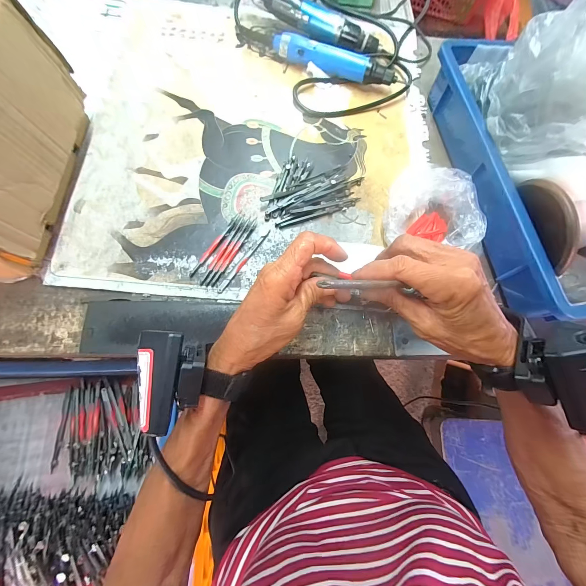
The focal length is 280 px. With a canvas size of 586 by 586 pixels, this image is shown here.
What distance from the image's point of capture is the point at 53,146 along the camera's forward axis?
1.081 feet

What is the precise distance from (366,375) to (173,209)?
425 mm

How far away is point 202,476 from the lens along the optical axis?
0.22 m

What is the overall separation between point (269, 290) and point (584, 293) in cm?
33.3

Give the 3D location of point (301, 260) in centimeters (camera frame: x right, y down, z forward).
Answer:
(0.6, -2.4, 20.7)

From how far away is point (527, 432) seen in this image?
0.752ft

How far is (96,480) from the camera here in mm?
351

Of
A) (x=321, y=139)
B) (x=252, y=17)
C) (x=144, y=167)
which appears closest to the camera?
(x=144, y=167)

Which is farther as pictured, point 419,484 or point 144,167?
point 144,167

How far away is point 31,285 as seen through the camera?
32.5 centimetres

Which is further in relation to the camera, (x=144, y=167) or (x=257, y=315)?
(x=144, y=167)

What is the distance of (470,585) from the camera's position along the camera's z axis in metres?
0.21

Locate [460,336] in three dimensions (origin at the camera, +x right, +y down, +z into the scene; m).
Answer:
(0.118, 0.031, 0.197)

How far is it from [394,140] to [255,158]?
0.22m

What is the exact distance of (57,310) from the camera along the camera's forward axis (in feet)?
1.05

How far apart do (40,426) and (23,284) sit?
195 mm

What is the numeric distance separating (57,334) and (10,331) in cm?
5.0

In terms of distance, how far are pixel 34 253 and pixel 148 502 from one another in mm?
282

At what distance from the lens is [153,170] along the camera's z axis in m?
0.39

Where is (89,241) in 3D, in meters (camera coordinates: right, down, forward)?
(-0.253, -0.064, 0.349)

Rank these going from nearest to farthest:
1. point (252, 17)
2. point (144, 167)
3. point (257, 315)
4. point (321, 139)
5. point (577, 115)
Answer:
point (257, 315) < point (577, 115) < point (144, 167) < point (321, 139) < point (252, 17)

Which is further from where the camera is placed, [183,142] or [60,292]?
[183,142]

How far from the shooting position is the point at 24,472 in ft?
1.17
